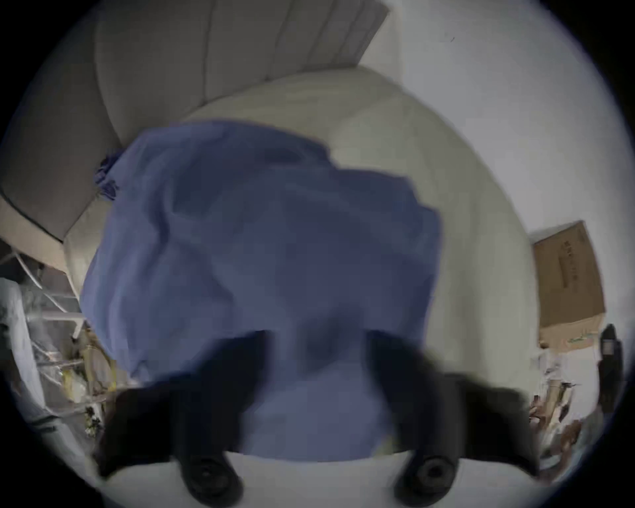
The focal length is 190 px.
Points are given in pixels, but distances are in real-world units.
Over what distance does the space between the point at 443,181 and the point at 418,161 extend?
0.066m

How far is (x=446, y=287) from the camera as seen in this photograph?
23.1 centimetres

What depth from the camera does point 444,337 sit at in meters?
0.207

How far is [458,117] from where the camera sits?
55.3 centimetres

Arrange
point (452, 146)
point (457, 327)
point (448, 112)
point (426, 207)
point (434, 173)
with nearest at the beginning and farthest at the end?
point (457, 327)
point (426, 207)
point (434, 173)
point (452, 146)
point (448, 112)

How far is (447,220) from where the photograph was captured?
27.3 centimetres

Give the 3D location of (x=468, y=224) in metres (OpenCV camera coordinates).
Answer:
(0.301, -0.061, 0.296)

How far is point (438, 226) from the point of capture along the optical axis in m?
0.255

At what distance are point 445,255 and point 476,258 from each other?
0.107 metres

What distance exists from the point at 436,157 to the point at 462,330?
1.168 ft

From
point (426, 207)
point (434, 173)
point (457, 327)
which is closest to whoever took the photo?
point (457, 327)

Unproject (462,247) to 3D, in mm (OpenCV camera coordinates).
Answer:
(254, -13, 267)

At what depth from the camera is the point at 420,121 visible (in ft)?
1.251

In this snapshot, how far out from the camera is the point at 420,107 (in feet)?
1.441

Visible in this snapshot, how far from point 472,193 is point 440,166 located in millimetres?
130

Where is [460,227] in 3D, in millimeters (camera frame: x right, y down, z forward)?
(266, -52, 282)

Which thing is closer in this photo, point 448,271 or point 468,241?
point 448,271

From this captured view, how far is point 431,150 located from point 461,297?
1.067 feet

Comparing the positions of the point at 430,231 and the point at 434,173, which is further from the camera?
the point at 434,173

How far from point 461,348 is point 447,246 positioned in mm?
163

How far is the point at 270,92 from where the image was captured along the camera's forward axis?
1.036 ft

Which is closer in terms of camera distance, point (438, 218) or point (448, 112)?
point (438, 218)

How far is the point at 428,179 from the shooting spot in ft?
0.943
